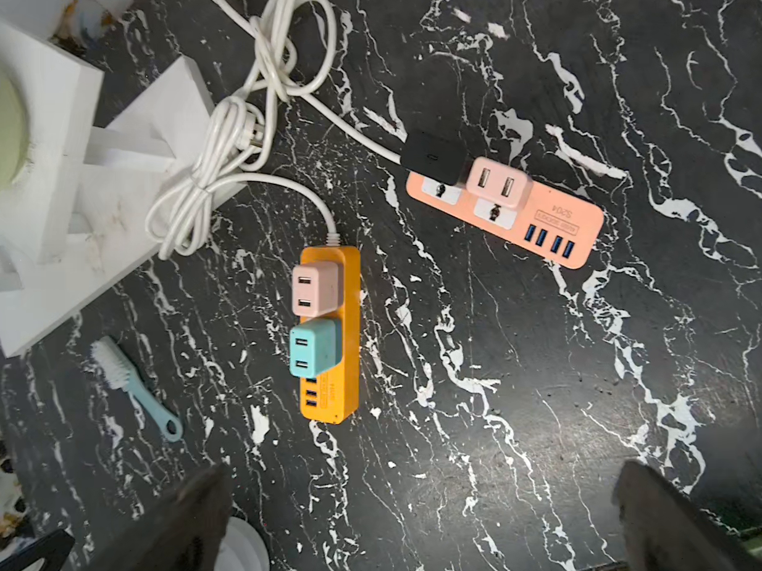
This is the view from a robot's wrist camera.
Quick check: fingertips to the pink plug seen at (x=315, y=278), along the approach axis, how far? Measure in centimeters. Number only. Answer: 23.3
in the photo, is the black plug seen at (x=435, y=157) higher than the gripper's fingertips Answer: Yes
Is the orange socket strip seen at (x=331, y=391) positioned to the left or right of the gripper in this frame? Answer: left
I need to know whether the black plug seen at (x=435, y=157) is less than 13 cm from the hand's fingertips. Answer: No
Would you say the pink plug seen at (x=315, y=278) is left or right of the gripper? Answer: left
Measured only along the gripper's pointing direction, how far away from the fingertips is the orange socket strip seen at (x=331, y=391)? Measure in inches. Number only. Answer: 9.3
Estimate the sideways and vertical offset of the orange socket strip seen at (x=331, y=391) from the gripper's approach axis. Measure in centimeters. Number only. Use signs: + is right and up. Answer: [-9.0, -20.1]
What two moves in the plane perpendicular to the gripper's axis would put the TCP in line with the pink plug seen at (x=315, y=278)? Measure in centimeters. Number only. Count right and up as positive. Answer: [-9.2, -8.4]
